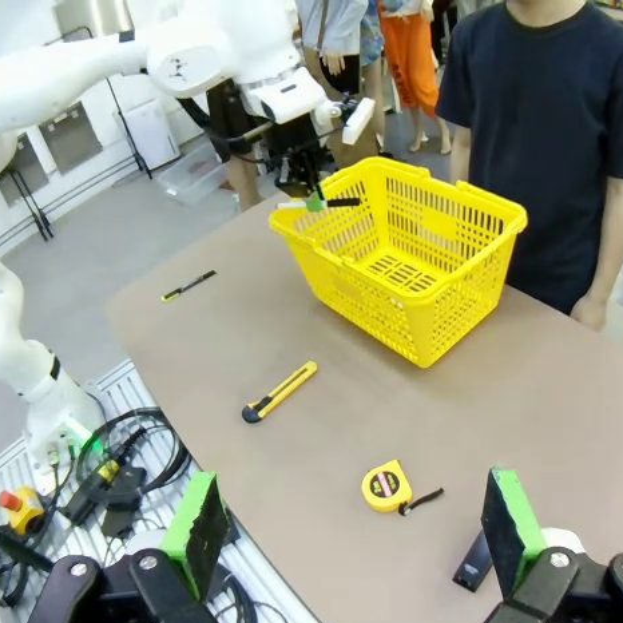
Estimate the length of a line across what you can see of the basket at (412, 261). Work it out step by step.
Actual size ≈ 27.6 cm
Opposite edges: (345, 317), (437, 181)
Size in the image = √((437 - 345)² + (317 - 181)²) = 164 px
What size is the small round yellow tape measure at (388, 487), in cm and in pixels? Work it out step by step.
Actual size ≈ 5.8 cm
Opposite edges: (365, 499), (406, 479)
Size in the image = √((406 - 365)² + (499 - 479)²) = 46 px
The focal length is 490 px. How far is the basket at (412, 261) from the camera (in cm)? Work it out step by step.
Depth = focal length × actual size / size in the image = 490 × 27.6 / 164 = 82.5 cm
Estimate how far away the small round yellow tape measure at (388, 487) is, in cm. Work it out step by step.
Depth = focal length × actual size / size in the image = 490 × 5.8 / 46 = 61.8 cm
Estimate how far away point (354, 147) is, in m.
2.262
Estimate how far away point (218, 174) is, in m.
3.343
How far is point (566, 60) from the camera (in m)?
0.603
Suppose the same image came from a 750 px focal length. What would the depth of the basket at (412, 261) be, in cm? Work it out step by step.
Depth = focal length × actual size / size in the image = 750 × 27.6 / 164 = 126.2 cm
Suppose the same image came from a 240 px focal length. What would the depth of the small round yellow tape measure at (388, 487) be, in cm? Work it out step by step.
Depth = focal length × actual size / size in the image = 240 × 5.8 / 46 = 30.3 cm
